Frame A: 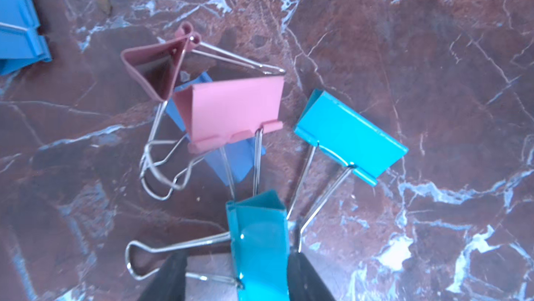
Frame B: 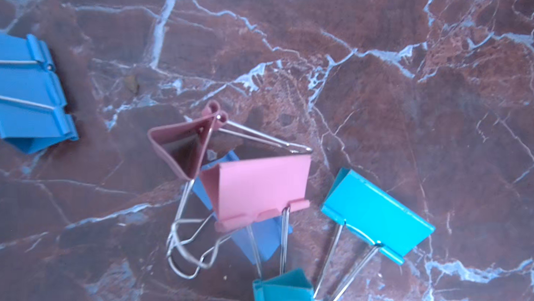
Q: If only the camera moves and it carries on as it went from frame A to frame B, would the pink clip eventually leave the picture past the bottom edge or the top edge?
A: The bottom edge
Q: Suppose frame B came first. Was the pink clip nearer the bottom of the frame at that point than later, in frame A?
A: Yes
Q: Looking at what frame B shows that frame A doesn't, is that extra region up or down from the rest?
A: Up
